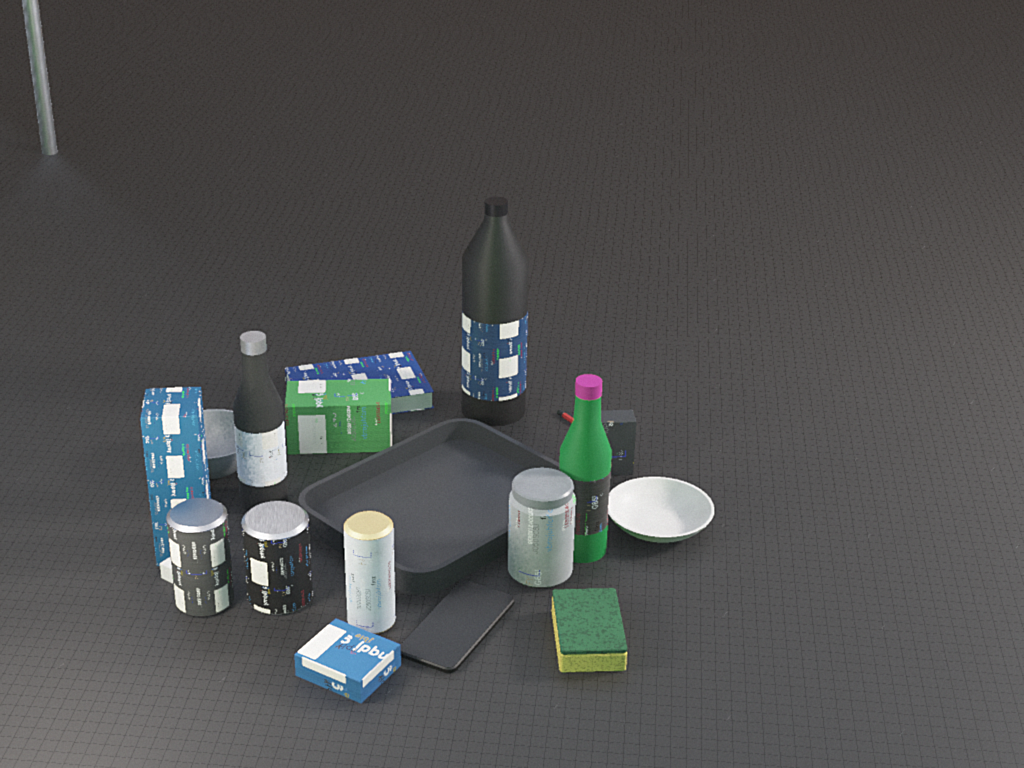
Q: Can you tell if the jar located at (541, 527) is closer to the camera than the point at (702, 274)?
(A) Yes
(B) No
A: A
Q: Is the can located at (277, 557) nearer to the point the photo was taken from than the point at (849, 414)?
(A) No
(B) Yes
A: B
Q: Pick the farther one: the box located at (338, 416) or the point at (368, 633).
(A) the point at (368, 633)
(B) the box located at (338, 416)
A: B
